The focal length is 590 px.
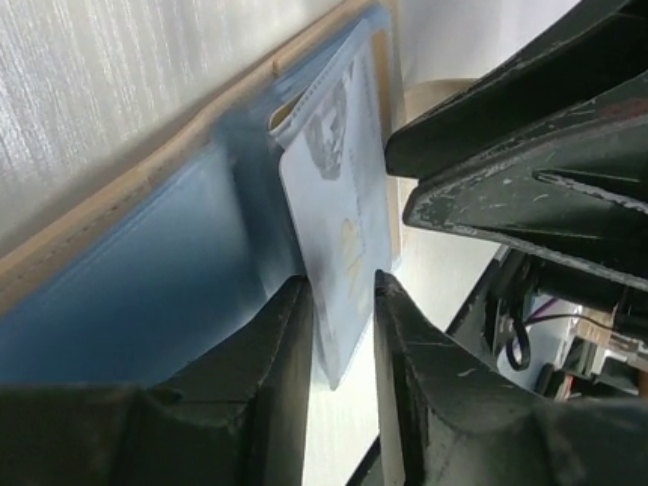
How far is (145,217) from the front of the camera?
11.2 cm

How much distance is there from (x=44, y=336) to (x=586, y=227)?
0.458 ft

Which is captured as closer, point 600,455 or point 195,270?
point 600,455

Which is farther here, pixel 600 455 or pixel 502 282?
pixel 502 282

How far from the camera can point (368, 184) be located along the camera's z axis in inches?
6.62

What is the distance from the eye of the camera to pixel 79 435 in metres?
0.034

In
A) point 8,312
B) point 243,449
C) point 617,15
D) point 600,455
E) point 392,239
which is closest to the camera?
point 600,455

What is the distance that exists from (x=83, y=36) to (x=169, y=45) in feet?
0.059

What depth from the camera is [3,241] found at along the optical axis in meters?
0.092

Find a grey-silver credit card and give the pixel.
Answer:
[338,229]

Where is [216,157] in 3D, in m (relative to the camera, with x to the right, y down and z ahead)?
(-0.022, -0.018, 0.123)

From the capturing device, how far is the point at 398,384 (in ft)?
0.265

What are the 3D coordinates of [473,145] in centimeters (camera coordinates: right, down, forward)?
(4.5, -2.9, 17.4)

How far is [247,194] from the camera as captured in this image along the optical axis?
0.436ft

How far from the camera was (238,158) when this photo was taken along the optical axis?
0.127m

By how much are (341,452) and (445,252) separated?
106mm

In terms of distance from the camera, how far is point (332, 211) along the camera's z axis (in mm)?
147

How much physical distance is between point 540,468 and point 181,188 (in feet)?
0.318
